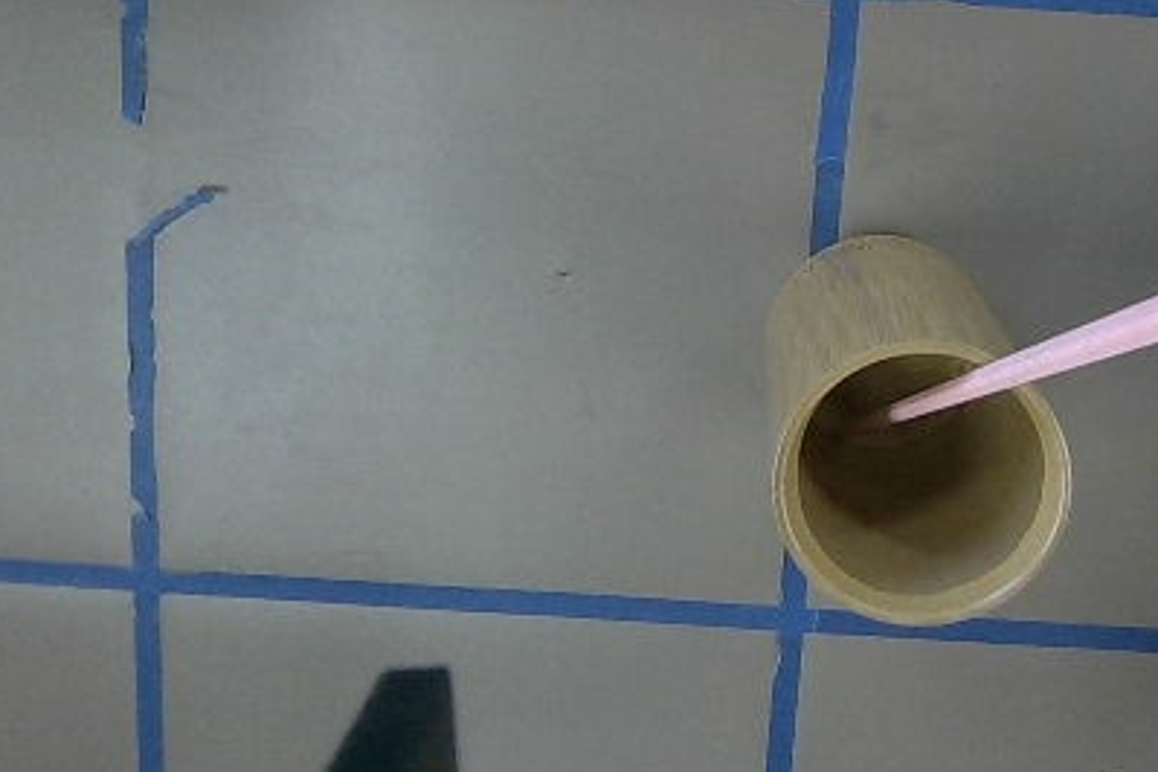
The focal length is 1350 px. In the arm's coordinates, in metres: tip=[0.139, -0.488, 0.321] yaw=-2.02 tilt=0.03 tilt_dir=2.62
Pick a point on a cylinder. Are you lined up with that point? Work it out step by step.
Cylinder: at (921, 520)
Going straight down, the gripper lands at: (795, 240)
Error right in the picture ≈ 0.036 m
Error up in the picture ≈ -0.080 m
Picture right, in the arm's axes = (cos(yaw), sin(yaw)) = (cos(-2.02), sin(-2.02)) = (-0.434, -0.901)
Picture up, in the arm's axes = (-sin(yaw), cos(yaw)) = (0.901, -0.434)
Move = error right · picture right + error up · picture up = 0.036 · (-0.434, -0.901) + (-0.080) · (0.901, -0.434) = (-0.088, 0.002) m
Target = tip + move = (0.139, -0.488) + (-0.088, 0.002) = (0.051, -0.486) m
Distance to move = √((-0.088)² + 0.002²) = 0.088 m
Lined up (within 0.02 m)? 0.088 ≥ 0.02, so no
